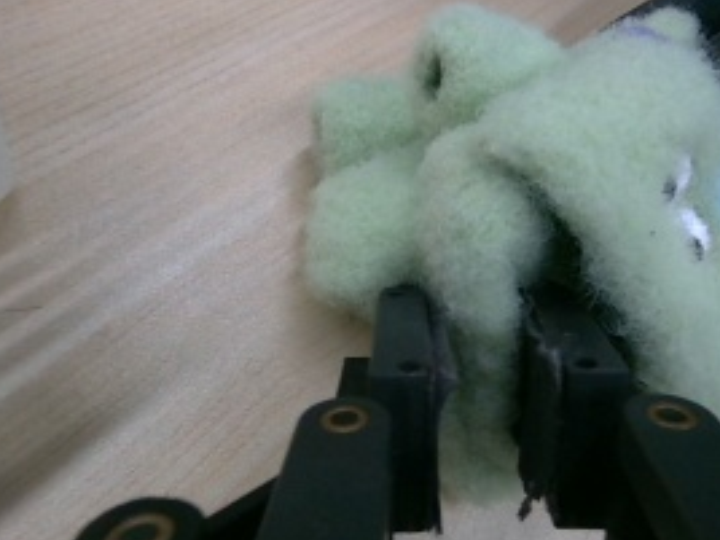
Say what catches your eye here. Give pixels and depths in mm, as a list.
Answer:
- pale green plush toy (552, 192): 78 mm

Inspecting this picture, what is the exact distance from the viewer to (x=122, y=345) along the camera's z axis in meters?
0.101

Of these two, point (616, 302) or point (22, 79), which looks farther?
point (22, 79)

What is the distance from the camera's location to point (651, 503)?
0.052m

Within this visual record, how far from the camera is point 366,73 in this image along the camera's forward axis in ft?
0.470

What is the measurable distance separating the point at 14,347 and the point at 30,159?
3.5cm

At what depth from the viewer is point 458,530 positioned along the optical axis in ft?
0.338

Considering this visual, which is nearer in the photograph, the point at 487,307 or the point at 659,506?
the point at 659,506

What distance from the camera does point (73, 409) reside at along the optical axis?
95mm

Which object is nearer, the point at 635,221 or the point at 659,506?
the point at 659,506

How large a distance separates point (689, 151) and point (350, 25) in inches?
3.63

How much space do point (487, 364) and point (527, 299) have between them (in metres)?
0.012

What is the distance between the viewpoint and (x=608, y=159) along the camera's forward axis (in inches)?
3.31

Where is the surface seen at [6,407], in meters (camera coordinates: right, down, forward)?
(-0.053, 0.021, 0.093)

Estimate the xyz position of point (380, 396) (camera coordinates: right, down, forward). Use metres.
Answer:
(0.003, 0.015, 0.069)

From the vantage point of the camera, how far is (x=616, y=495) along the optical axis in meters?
0.065

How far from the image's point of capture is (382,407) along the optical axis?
66mm
